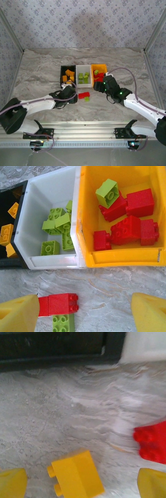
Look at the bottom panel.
> how far do my fingers have to go to hit the black bin at (33, 347), each way
(A) right 0.033 meters / down 0.075 meters / forward 0.042 meters (B) left 0.033 meters / up 0.075 meters / forward 0.042 meters (C) right 0.033 meters / up 0.075 meters / forward 0.042 meters (D) left 0.033 meters / down 0.075 meters / forward 0.042 meters
(B) left 0.033 meters / up 0.075 meters / forward 0.042 meters
> Which would be closer to the fingertips, the white bin at (160, 345) or the orange-yellow brick at (76, 475)?
(A) the orange-yellow brick (B) the white bin
(A) the orange-yellow brick
